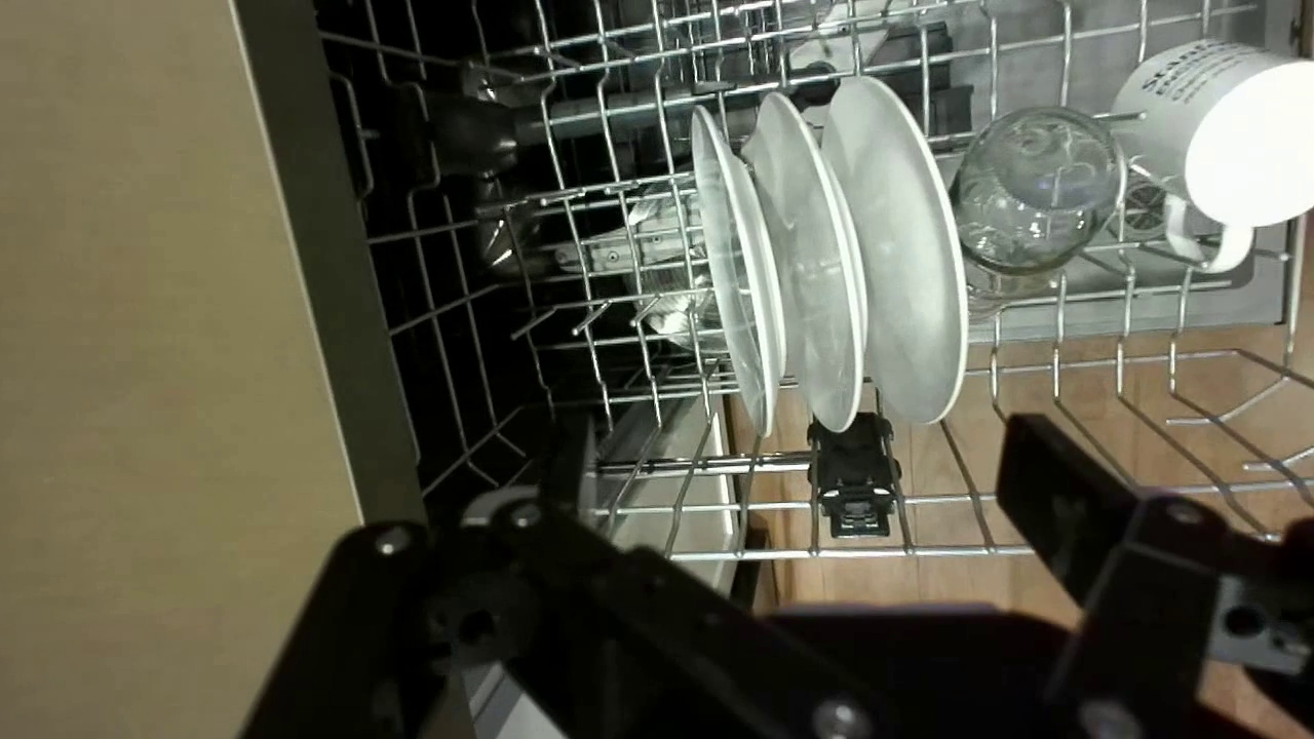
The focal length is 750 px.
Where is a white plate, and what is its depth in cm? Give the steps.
Pixel: (874, 145)
Edges: (865, 78), (937, 419)
Size in pixels = √((937 − 865)² + (419 − 78)²) = 349 px
Physical size ≈ 18.2 cm
Depth = focal length × physical size ÷ size in pixels = 750 × 18.2 ÷ 349 = 39.1 cm
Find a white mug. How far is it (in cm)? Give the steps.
Pixel: (1220, 142)
Edges: (1213, 39), (1213, 272)
Size in pixels = 272 − 39 = 233 px
Physical size ≈ 12.6 cm
Depth = focal length × physical size ÷ size in pixels = 750 × 12.6 ÷ 233 = 40.6 cm
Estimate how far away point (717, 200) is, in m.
0.433
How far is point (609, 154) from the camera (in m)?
0.525
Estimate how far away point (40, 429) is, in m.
0.312
